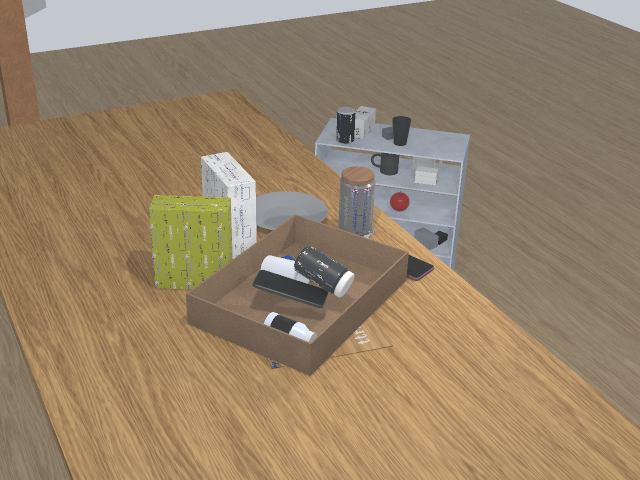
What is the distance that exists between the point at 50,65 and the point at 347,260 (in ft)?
14.199

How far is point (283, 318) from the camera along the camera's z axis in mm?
1751

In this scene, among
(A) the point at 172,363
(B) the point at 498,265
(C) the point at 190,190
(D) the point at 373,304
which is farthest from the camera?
(B) the point at 498,265

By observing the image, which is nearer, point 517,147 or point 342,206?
point 342,206

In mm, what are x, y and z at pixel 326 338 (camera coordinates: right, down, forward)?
(13, 190, 1692)

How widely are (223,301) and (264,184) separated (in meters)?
0.563

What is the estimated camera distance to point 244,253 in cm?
191.5

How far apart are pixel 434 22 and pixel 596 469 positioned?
5.703m

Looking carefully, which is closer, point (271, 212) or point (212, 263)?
point (212, 263)

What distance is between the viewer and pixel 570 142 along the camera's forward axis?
192.74 inches

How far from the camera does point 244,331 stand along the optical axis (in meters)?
1.725

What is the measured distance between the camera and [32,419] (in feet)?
9.465

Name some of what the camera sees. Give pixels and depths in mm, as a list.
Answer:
- jar [323,271]: 1809 mm

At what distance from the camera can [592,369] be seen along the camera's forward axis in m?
3.176

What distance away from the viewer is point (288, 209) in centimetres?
223.4

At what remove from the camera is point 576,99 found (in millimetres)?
5459

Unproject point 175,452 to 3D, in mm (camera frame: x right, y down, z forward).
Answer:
(-246, 362, 1498)

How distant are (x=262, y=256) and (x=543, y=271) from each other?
2059mm
